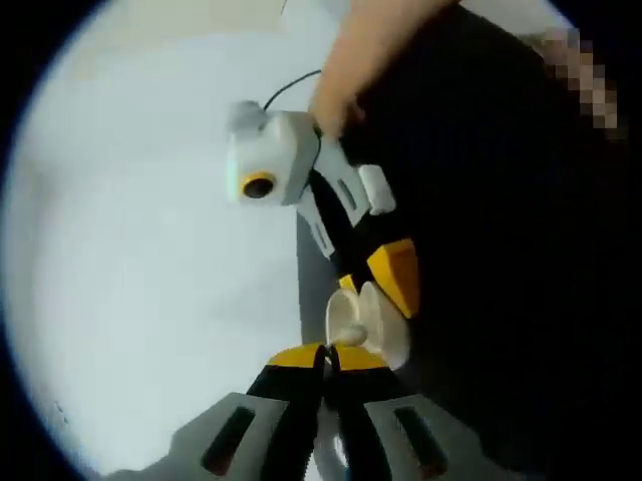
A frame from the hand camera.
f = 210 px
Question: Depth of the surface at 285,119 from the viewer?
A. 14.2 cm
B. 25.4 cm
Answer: A

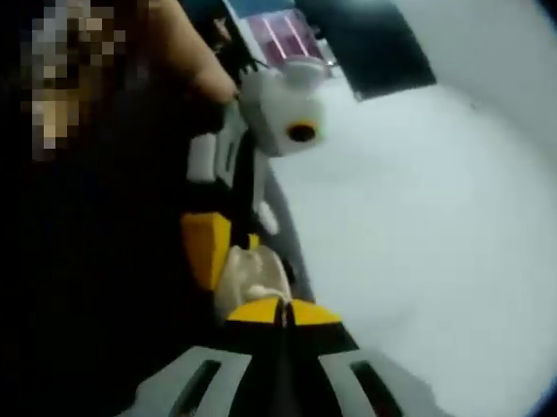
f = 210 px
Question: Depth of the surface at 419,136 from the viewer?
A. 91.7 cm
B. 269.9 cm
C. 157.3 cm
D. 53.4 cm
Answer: A

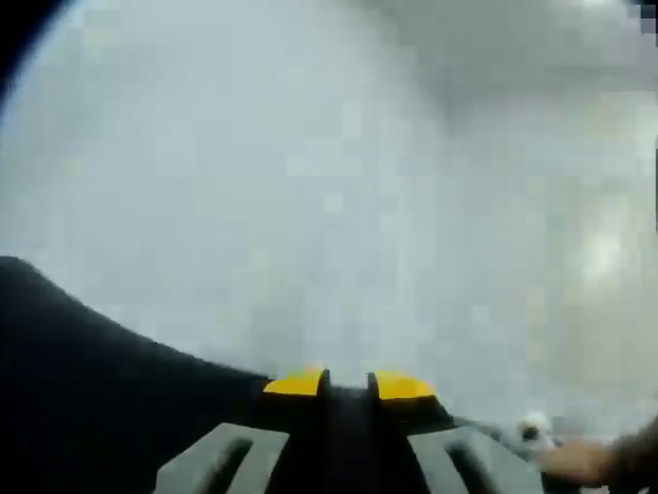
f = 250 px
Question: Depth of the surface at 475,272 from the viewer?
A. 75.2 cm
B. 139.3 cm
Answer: A

